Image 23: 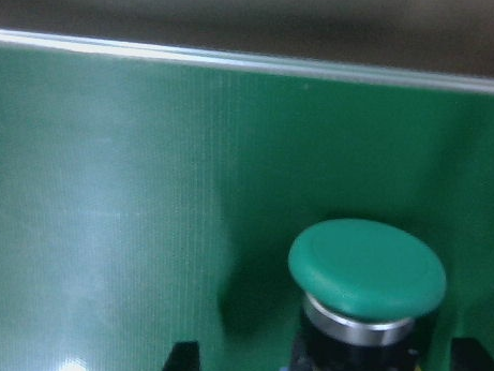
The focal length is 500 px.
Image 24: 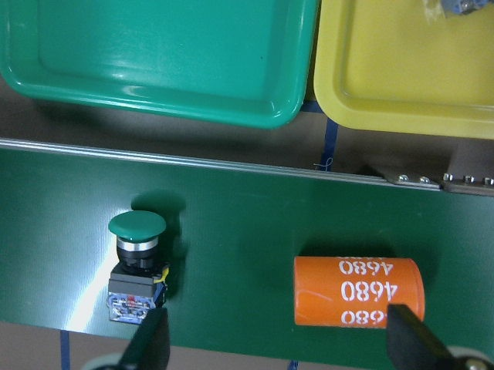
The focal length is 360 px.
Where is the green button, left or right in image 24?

left

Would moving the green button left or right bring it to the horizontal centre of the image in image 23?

left

